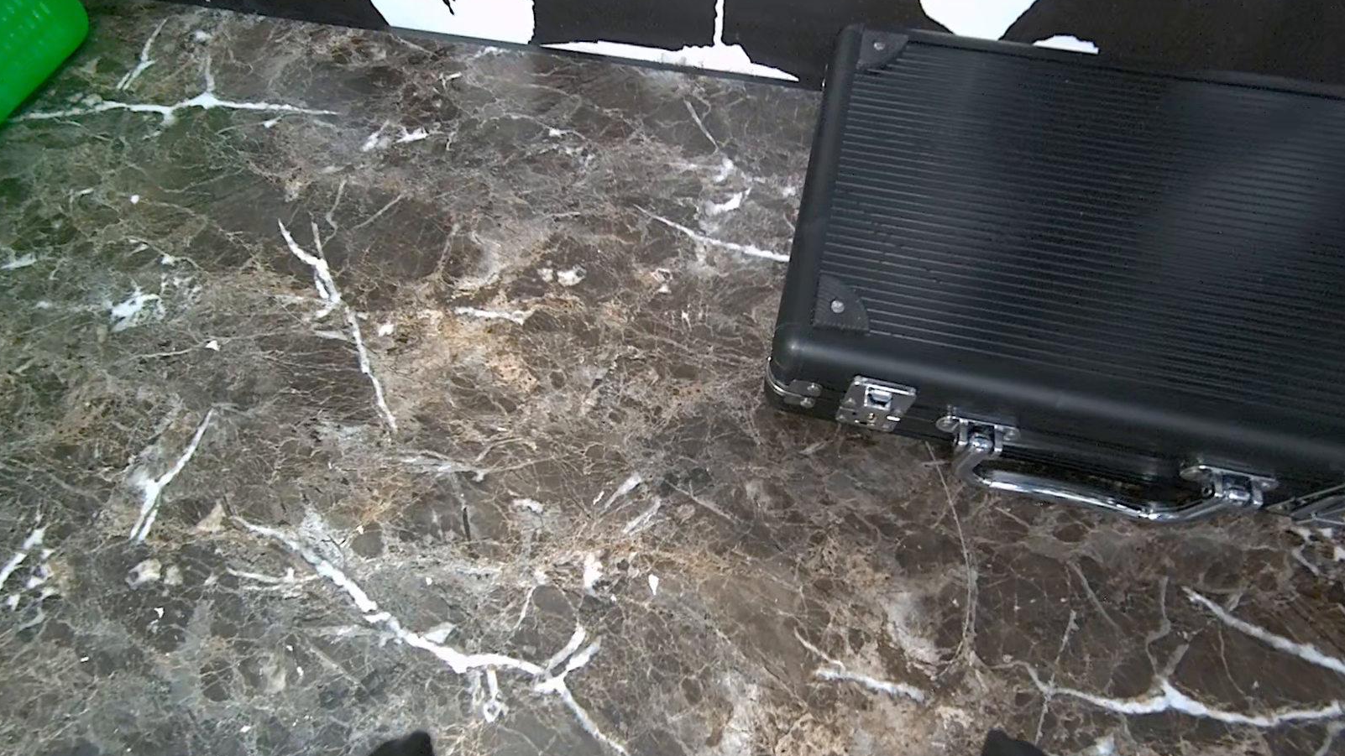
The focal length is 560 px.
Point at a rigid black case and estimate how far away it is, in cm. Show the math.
Position in the image: (1122, 243)
Opposite edges: (1128, 516), (1185, 75)
Span in pixels = √((1185 − 1128)² + (516 − 75)²) = 445 px
True span ≈ 21.5 cm
Distance from the camera = focal length × true span ÷ span in pixels = 560 × 21.5 ÷ 445 = 27.1 cm
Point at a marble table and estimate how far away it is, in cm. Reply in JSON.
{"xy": [510, 446], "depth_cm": 29.6}
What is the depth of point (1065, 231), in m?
0.260
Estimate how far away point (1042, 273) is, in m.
0.253
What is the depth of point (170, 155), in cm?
37.3
